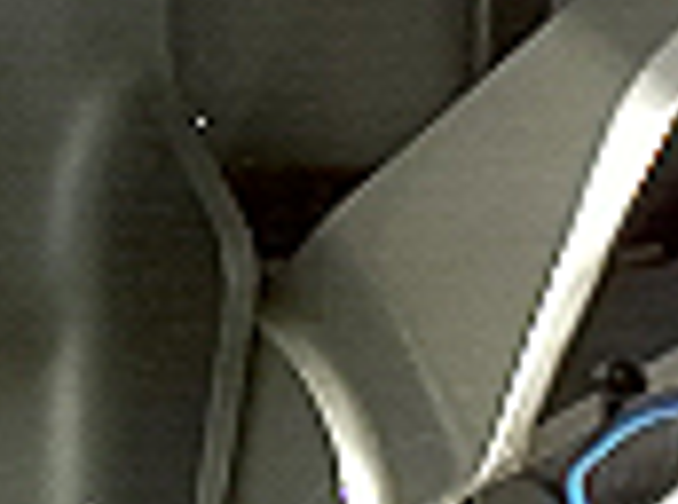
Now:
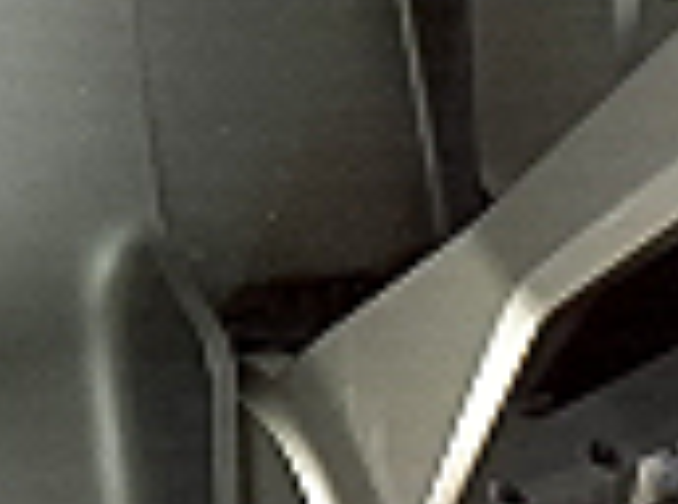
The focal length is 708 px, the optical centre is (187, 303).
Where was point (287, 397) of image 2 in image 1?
[320, 323]
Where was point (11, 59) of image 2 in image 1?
out of view
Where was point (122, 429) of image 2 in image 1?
[84, 340]
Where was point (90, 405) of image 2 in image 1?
[45, 304]
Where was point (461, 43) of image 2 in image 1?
out of view
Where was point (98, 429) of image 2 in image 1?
[52, 336]
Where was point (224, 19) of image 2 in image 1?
out of view
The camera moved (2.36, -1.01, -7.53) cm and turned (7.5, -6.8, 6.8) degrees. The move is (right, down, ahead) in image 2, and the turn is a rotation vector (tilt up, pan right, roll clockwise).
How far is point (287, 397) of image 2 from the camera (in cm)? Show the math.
In image 1: (320, 323)
Lens distortion: small
Without the rotation = (320, 323) rotated by (-7.5, 6.8, -6.8) degrees = (418, 397)
Parallax in x = 418 - 287 = 131 px
Pixels from centre = 418 - 187 = 231 px
Depth = (focal length * move right - pixels from centre * move ahead) / parallax = (708 * 2.36 - 231 * (-7.53)) / 131 = (1670.88 - (-1739.43)) / 131 = 3410.31 / 131 = 26.0 cm
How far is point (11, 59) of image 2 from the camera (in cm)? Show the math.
In image 1: out of view, so can't triangulate
Depth by eye: about 26.0 cm
